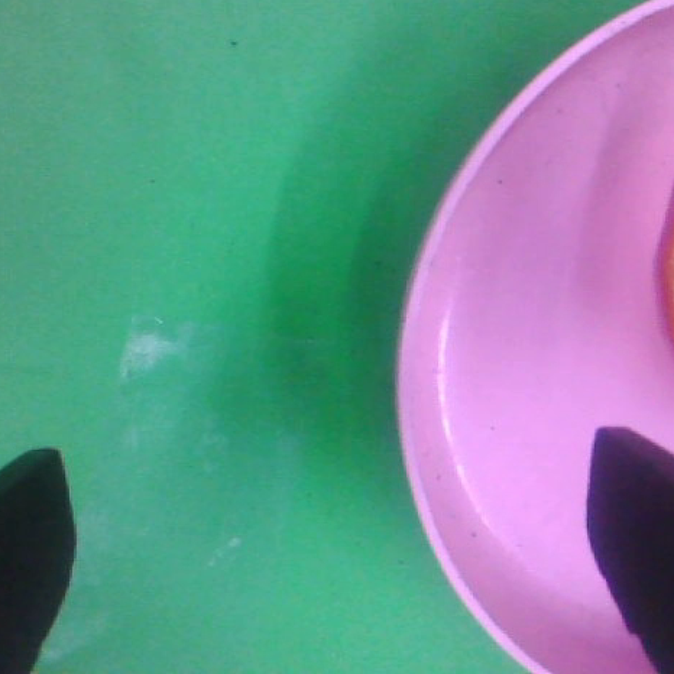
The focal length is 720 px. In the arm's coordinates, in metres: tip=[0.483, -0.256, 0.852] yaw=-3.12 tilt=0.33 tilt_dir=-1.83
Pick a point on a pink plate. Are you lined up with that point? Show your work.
Pink plate: at (534, 356)
Where the gripper would land: (281, 396)
Offset right in the picture: about 0.075 m
Offset up in the picture: about 0.011 m
Picture right, in the arm's axes = (cos(yaw), sin(yaw)) = (cos(-3.12), sin(-3.12)) = (-1.000, -0.022)
Picture up, in the arm's axes = (-sin(yaw), cos(yaw)) = (0.022, -1.000)
Move = offset right * picture right + offset up * picture up = 0.075 * (-1.000, -0.022) + 0.011 * (0.022, -1.000) = (-0.075, -0.013) m
Target = tip + move = (0.483, -0.256) + (-0.075, -0.013) = (0.408, -0.269) m
Distance to move = sqrt((-0.075)^2 + (-0.013)^2) = 0.076 m
Lined up (within 0.02 m)? 0.076 >= 0.02, so no
